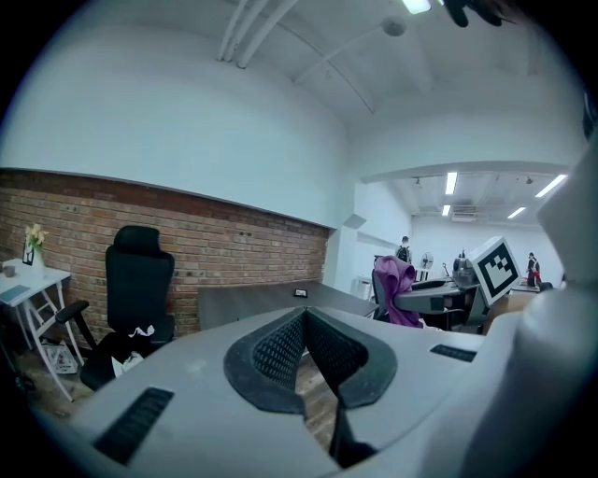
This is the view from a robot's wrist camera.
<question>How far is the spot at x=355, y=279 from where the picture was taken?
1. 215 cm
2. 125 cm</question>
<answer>1.</answer>
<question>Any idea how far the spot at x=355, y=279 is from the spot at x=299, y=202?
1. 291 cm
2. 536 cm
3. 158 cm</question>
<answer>3.</answer>
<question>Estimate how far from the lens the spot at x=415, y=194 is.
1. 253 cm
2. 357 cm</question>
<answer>2.</answer>
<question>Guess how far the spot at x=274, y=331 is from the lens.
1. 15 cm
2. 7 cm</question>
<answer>2.</answer>
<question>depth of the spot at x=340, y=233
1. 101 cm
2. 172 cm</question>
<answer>2.</answer>
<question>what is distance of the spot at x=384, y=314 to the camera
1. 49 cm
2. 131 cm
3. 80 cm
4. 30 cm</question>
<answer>2.</answer>
